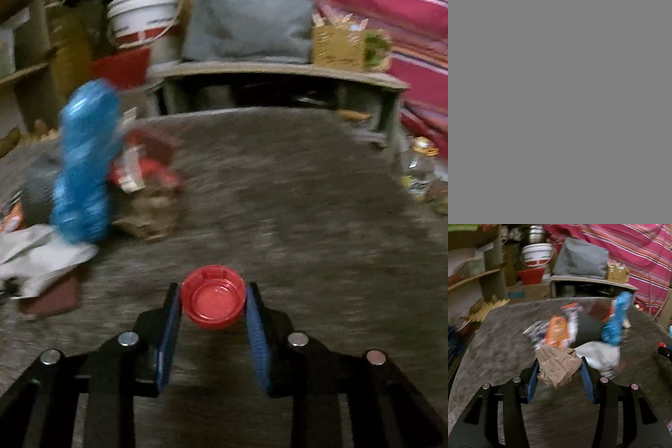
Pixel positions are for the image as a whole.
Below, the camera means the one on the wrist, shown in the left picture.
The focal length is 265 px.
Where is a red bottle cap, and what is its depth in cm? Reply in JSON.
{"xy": [212, 296], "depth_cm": 11.3}
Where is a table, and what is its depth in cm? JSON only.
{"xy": [296, 204], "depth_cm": 23.0}
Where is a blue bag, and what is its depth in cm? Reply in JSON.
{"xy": [86, 162], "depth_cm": 16.9}
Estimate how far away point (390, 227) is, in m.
0.190
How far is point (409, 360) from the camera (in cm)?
10.6
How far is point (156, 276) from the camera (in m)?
0.186
